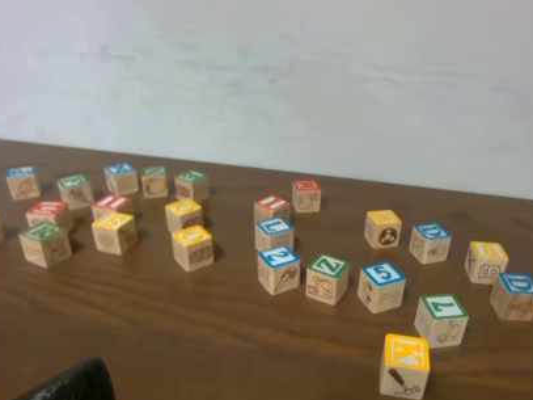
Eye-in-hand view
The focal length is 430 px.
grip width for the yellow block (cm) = 3.2
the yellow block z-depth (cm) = 28.4
